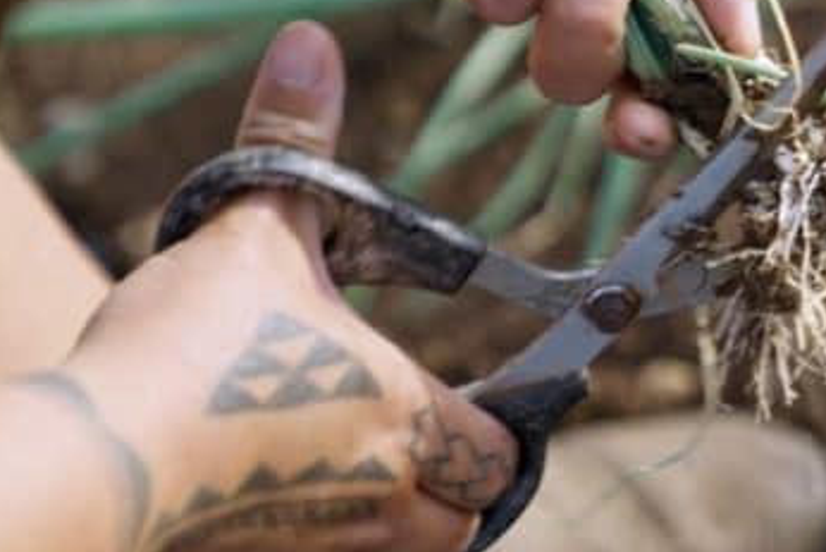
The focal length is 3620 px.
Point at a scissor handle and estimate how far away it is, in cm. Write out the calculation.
Location: (387, 259)
Edge pixels: (263, 146), (538, 479)
Size in the image = sqrt((538 - 263)^2 + (479 - 146)^2) = 432 px
Real size ≈ 9.3 cm
Distance = focal length * real size / size in the image = 3620 * 9.3 / 432 = 77.9 cm
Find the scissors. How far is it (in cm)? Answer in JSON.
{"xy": [509, 276], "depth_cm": 79.4}
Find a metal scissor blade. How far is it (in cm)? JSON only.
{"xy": [693, 216], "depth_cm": 78.7}
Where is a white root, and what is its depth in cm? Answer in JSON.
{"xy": [805, 264], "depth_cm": 79.6}
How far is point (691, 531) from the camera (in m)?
0.995
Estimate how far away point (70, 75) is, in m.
1.198
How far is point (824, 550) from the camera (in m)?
0.999
